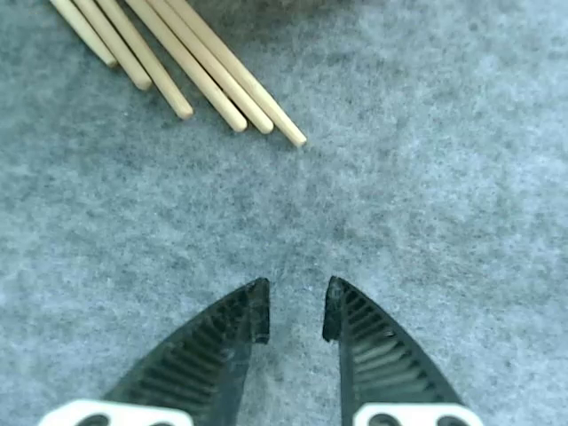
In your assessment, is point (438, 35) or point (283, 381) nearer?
point (283, 381)

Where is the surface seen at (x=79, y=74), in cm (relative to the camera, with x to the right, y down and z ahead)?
(-7.8, -5.0, 14.5)

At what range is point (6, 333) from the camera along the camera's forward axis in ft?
0.43

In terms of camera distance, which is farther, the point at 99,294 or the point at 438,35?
the point at 438,35

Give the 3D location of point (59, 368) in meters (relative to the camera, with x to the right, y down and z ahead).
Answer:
(-0.076, 0.050, 0.130)

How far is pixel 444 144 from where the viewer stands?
5.78 inches

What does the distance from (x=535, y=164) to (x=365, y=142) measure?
62 millimetres

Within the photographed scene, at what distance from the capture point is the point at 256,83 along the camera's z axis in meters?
0.14

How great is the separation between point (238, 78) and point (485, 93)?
3.63 inches

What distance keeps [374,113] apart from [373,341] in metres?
0.09

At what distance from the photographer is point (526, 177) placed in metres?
0.14

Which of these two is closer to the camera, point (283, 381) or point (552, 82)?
point (283, 381)

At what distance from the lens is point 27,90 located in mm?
143

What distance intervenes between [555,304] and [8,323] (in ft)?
0.61

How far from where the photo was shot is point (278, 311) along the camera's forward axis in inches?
5.34

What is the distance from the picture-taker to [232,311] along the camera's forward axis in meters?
0.10

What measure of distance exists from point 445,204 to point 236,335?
89 mm

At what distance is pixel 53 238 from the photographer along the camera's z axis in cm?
13.6

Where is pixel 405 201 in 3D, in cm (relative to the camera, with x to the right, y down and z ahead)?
(3.9, -0.4, 14.2)

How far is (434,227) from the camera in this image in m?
0.14

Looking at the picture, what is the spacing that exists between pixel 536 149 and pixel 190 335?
0.14m
